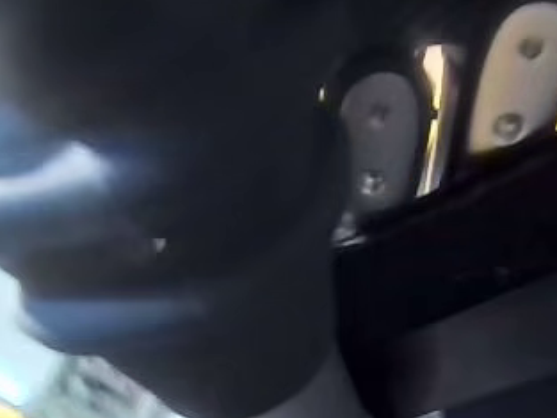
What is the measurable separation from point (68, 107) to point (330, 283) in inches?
1.46

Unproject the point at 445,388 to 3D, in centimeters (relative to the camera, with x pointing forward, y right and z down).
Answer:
(9.3, 3.1, 3.3)

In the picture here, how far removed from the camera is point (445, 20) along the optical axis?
7.5 cm

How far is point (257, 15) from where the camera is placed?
5.1 cm

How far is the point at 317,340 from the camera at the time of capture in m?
0.07

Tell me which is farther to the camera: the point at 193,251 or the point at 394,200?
the point at 394,200

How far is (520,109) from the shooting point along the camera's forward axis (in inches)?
3.38

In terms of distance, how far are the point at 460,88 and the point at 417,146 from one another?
0.037ft

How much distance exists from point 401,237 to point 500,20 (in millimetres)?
36

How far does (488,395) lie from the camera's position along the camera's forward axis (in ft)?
0.30

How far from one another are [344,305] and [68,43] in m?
0.07

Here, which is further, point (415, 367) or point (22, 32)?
point (415, 367)

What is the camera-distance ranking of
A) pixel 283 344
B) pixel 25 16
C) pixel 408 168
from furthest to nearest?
1. pixel 408 168
2. pixel 283 344
3. pixel 25 16

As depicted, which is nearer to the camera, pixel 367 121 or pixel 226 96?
pixel 226 96

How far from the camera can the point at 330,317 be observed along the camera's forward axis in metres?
0.07

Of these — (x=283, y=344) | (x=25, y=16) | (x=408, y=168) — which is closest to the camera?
(x=25, y=16)

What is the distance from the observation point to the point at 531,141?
0.09 m

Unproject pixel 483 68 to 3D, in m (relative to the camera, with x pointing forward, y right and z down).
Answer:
(0.083, 0.030, -0.020)

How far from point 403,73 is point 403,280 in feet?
0.11

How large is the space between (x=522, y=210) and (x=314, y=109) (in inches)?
1.86

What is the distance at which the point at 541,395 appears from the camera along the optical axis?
8.9 centimetres

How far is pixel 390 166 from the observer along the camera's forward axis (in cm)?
9.1

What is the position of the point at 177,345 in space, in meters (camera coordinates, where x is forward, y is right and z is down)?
(0.062, -0.012, 0.016)
